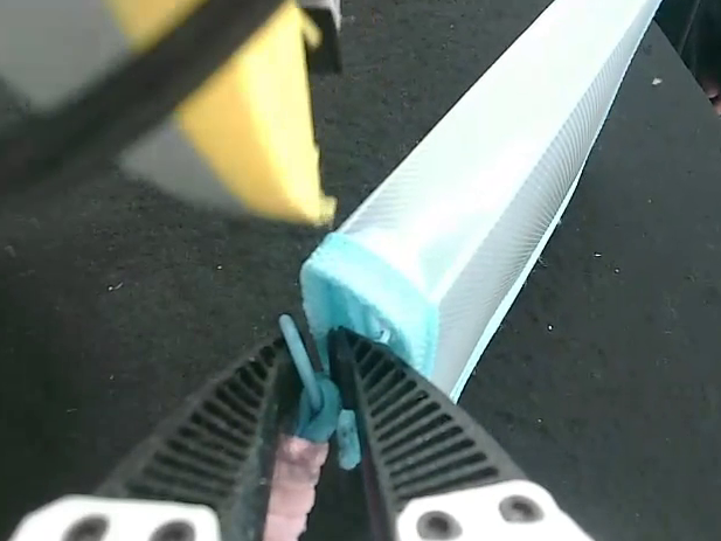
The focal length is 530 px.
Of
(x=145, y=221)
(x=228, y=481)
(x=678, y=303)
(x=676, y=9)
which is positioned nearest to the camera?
(x=228, y=481)

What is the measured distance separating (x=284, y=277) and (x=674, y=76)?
1.008ft

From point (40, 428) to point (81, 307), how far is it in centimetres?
3.9

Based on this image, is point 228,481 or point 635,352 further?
point 635,352

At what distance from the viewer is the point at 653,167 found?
30.2cm

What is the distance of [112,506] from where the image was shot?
0.256ft

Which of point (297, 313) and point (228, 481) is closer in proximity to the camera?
point (228, 481)

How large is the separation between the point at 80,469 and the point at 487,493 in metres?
0.133

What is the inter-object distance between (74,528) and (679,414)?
0.251m

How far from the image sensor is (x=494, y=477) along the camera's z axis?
0.280 feet

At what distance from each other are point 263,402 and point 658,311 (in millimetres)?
228

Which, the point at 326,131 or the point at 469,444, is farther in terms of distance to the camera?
the point at 326,131

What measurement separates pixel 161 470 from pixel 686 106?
0.376 m

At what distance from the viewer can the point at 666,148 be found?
0.313 meters

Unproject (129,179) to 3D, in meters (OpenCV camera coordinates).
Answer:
(-0.086, -0.034, 0.198)

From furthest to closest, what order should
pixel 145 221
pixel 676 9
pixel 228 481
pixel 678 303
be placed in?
pixel 676 9
pixel 678 303
pixel 145 221
pixel 228 481

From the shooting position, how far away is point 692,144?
324mm

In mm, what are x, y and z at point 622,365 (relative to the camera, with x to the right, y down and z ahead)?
(120, 43, 240)

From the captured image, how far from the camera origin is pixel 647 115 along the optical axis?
0.320m

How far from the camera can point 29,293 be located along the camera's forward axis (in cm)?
17.4

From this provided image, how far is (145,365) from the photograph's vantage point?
6.94 inches

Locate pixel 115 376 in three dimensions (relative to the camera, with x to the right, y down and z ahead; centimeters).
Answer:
(-7.9, 3.4, 17.2)

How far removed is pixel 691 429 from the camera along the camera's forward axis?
0.239 m
